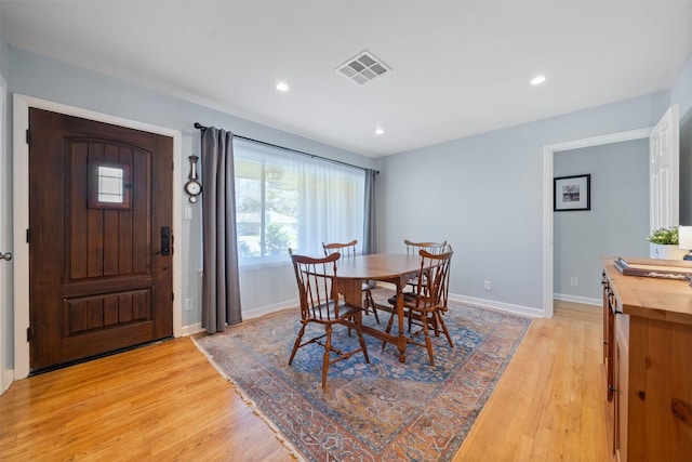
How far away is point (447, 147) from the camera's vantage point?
4117 mm

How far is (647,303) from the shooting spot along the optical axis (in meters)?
0.74

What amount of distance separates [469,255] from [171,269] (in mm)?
3778

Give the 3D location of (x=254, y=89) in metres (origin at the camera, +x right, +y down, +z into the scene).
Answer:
(-0.88, -1.36, 2.54)

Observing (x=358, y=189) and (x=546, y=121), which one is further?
(x=358, y=189)

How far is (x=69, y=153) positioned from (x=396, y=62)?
2716 millimetres

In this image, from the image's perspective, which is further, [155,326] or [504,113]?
[504,113]

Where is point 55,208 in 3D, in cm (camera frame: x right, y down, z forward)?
(-226, -18, 206)

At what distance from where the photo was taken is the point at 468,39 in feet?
6.07

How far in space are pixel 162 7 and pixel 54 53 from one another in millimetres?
1191

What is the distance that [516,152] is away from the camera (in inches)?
136

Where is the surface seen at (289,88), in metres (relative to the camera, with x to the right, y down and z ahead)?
(-0.54, -1.36, 2.52)

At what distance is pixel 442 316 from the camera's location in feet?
10.9

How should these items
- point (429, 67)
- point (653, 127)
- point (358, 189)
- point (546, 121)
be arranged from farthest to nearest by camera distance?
1. point (358, 189)
2. point (546, 121)
3. point (653, 127)
4. point (429, 67)

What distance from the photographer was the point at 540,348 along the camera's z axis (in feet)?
7.98

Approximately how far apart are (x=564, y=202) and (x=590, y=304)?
4.92 feet

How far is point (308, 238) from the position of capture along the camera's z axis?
3.84 meters

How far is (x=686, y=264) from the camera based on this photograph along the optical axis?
139 cm

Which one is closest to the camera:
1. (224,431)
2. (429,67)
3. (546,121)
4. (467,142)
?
(224,431)

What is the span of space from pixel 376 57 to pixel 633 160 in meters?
3.83

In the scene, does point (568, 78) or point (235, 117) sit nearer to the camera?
point (568, 78)

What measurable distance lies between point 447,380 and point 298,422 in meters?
1.09

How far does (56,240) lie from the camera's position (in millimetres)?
2072
